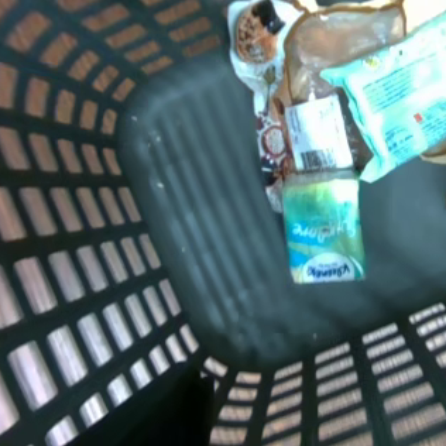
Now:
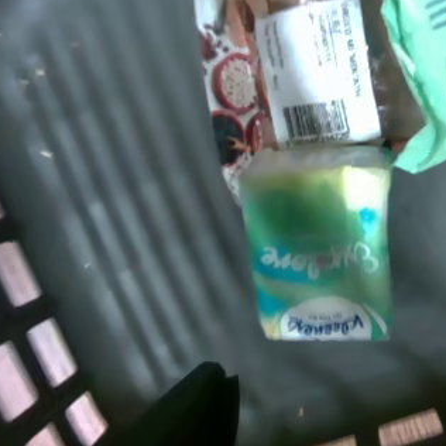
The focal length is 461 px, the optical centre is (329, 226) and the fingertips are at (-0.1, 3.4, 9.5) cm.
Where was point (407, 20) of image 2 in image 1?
[361, 109]
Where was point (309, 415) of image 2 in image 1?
[319, 337]
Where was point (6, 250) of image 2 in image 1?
[142, 239]
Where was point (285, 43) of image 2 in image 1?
[301, 120]
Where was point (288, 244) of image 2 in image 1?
[306, 222]
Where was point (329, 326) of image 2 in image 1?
[330, 271]
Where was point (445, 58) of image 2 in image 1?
[380, 126]
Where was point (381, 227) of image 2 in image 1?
[356, 211]
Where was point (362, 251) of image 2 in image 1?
[346, 225]
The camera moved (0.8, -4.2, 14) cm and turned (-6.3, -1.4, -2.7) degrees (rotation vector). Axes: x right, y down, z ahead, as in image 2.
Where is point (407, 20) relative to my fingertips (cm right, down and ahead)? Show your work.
Match in image 1: (361, 109)
Lens distortion: small
With the camera's turn undone = (361, 109) rotated by (6.3, 1.4, 2.7) degrees = (381, 55)
Shift in y = 55 − 20 = 35 px
Pixels from centre = 55 − 226 = -171 px
Depth = (focal length × move down − pixels from centre × move ahead) ÷ shift = (461 × (-4.2) − (-171) × 14) ÷ 35 = (-1936.2 − (-2394)) ÷ 35 = 457.8 ÷ 35 = 13.1 cm
Right of the camera = (x − centre x) × depth ÷ focal length = (407 − 329) × 13.1 ÷ 461 = 2.2 cm
Down from the camera = (y − centre y) × depth ÷ focal length = (20 − 226) × 13.1 ÷ 461 = -5.9 cm
Offset = (right, down, depth) − fingertips = (2.2, -5.9, 13.1) − (-0.1, 3.4, 9.5) = (2.3, -9.3, 3.6) cm
Between the fingers? no
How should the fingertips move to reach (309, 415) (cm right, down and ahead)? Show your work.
Match in image 1: (319, 337)
Lens distortion: small
With the camera's turn undone = (319, 337) rotated by (6.3, 1.4, 2.7) degrees = (326, 284)
Shift in y = 284 − 415 = -131 px
Pixels from centre = 284 − 226 = 58 px
Depth = (focal length × move down − pixels from centre × move ahead) ÷ shift = (461 × (-4.2) − 58 × 14) ÷ (-131) = (-1936.2 − 812) ÷ (-131) = -2748.2 ÷ (-131) = 21.0 cm
Right of the camera = (x − centre x) × depth ÷ focal length = (309 − 329) × 21.0 ÷ 461 = -0.9 cm
Down from the camera = (y − centre y) × depth ÷ focal length = (415 − 226) × 21.0 ÷ 461 = 8.6 cm
Offset = (right, down, depth) − fingertips = (-0.9, 8.6, 21.0) − (-0.1, 3.4, 9.5) = (-0.8, 5.2, 11.5) cm
Between the fingers? no
